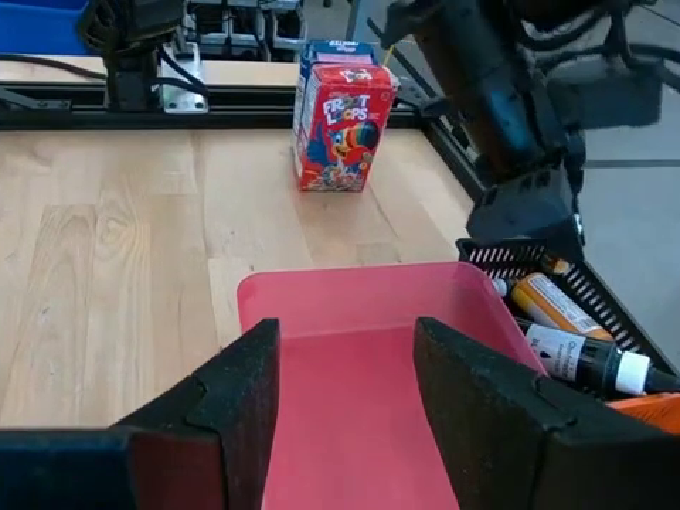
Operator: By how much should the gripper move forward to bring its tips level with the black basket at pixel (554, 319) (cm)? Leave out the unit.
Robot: 22.3
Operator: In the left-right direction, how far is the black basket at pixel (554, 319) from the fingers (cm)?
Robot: right by 19.0
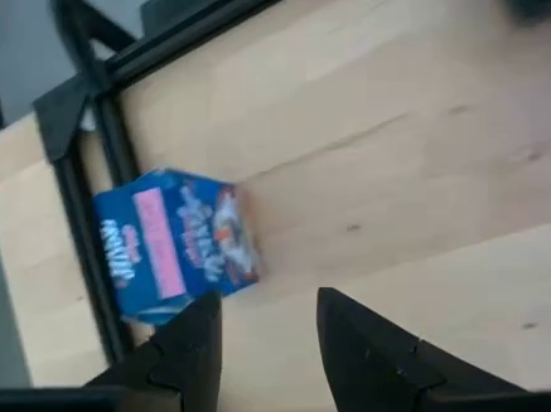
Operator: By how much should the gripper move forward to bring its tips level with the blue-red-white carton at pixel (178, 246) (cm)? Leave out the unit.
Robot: 9.3
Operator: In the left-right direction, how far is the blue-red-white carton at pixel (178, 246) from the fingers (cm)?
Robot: left by 3.6
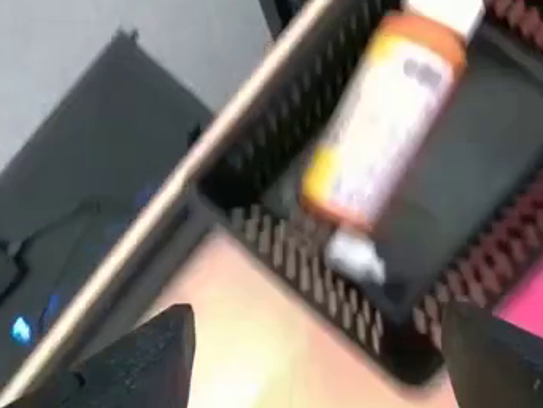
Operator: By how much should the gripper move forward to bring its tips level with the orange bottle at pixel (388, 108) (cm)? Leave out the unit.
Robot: 9.5
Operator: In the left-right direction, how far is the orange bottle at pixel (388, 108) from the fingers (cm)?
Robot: right by 3.3
